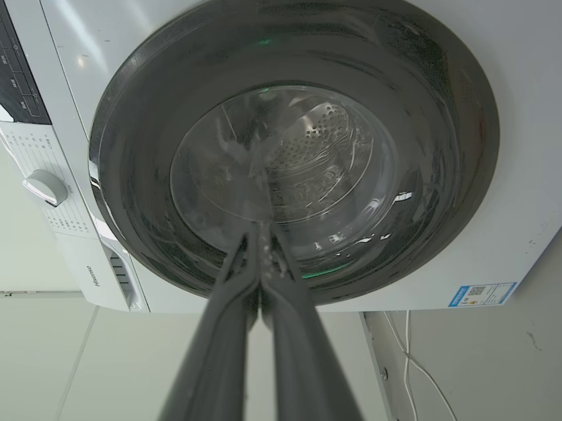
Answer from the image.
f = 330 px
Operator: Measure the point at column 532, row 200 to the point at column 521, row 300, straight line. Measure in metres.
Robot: 0.263 m
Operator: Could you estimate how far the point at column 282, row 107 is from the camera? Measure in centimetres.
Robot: 42.6 cm
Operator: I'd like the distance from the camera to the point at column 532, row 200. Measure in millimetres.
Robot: 522 mm
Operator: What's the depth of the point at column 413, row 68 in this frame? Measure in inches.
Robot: 12.8 in
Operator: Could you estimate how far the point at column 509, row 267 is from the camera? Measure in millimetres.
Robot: 613 mm
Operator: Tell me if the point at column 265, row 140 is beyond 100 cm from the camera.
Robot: no
